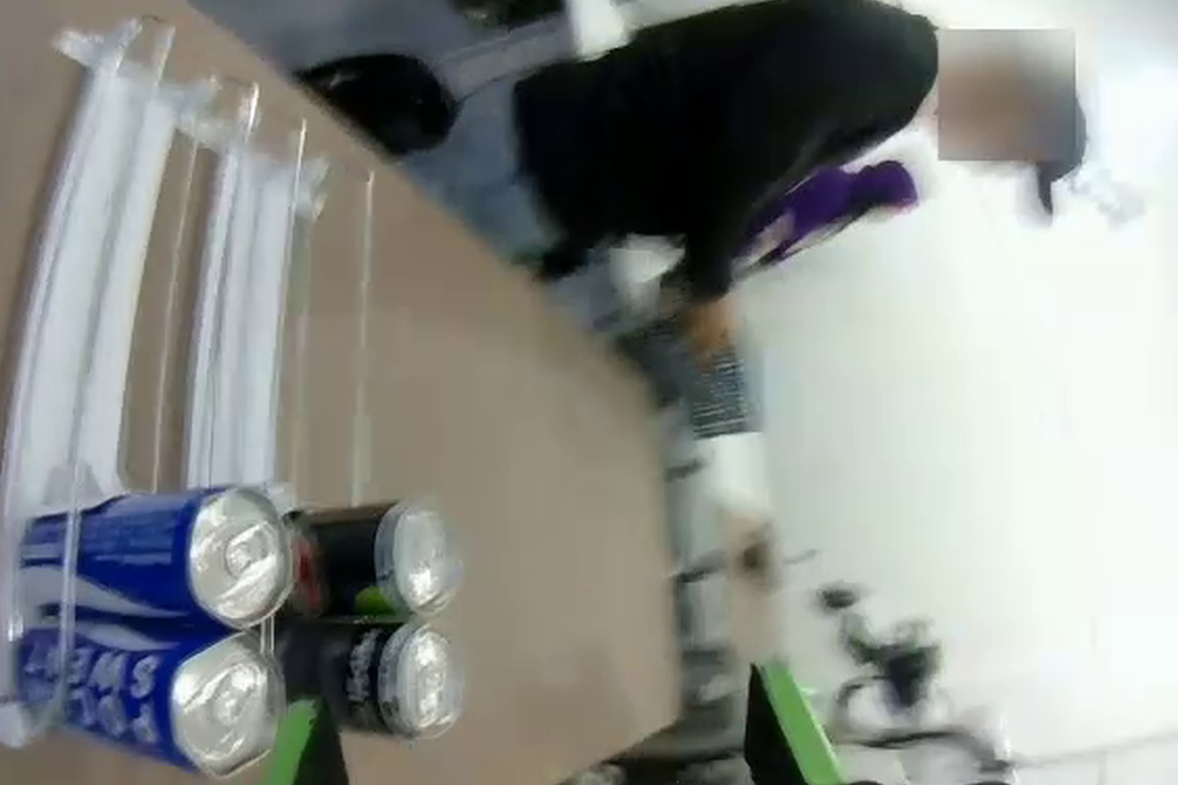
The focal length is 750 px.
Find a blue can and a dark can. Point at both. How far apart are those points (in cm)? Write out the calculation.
Blue can: pixel (197, 704), depth ≈ 22.9 cm
Dark can: pixel (387, 677), depth ≈ 32.4 cm
Difference in the image plane ≈ 5.0 cm
Depth difference = 32.4 − 22.9 = 9.5 cm
Distance = √(difference in the image plane² + depth difference²) = √(5.0² + 9.5²) = 10.7 cm
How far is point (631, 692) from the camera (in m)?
1.027
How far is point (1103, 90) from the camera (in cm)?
285.0
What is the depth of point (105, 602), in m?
0.261
